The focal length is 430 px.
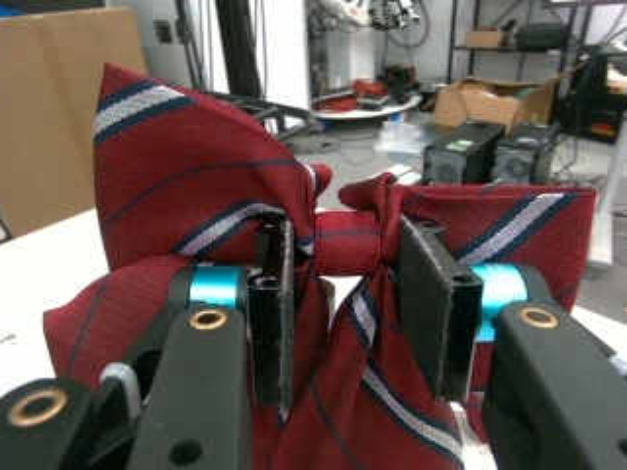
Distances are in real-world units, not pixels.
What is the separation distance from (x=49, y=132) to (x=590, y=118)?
9.176ft

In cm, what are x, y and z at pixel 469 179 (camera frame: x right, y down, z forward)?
(57.3, -20.6, 158.3)

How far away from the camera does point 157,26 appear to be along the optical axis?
2163mm

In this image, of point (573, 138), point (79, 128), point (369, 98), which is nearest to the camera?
point (79, 128)

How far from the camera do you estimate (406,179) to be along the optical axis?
72.22 inches

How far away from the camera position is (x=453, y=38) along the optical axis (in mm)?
2966

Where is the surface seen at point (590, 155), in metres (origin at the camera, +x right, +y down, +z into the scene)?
(1.510, -0.433, 2.346)

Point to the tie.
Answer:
(210, 196)

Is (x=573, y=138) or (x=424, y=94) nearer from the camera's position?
(x=573, y=138)

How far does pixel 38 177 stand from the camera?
5.755 ft

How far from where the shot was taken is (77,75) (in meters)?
1.720

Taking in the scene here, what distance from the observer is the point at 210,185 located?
0.309ft

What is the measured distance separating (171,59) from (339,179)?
108.8cm

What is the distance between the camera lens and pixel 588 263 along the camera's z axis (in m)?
1.421

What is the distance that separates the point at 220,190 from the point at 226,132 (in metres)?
0.013

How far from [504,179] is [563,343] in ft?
5.766

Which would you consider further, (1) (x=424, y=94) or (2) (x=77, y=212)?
(1) (x=424, y=94)

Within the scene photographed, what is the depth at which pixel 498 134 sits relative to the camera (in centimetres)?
167.1
